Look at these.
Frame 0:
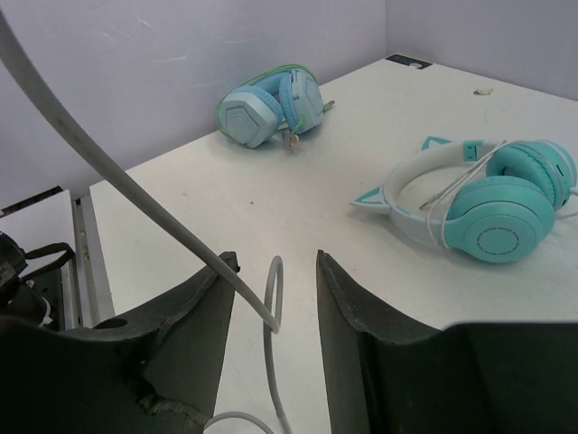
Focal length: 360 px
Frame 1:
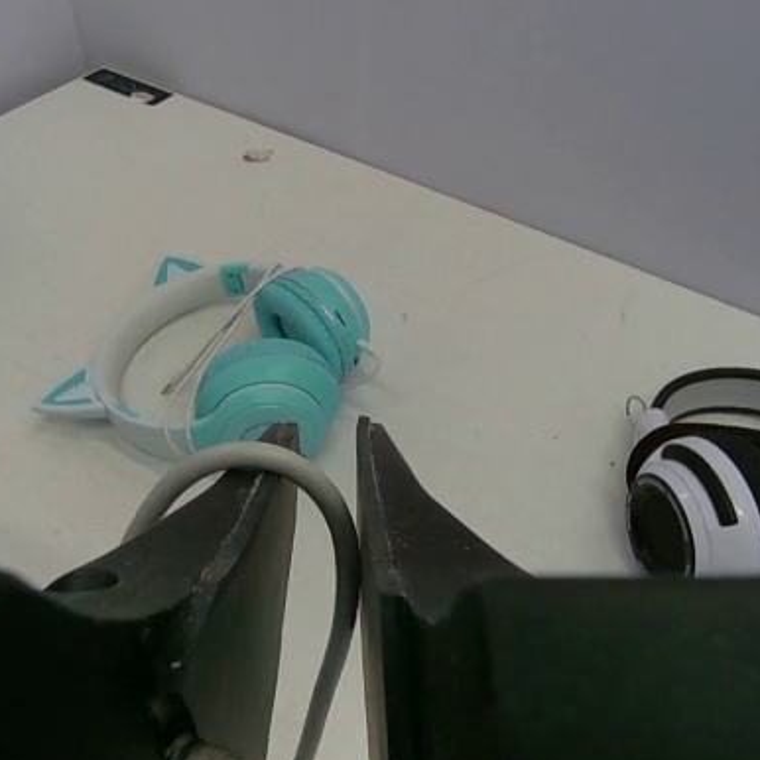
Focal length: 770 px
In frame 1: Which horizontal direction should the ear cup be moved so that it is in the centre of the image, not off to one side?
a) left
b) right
b) right
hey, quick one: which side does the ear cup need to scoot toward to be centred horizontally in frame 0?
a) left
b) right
a) left
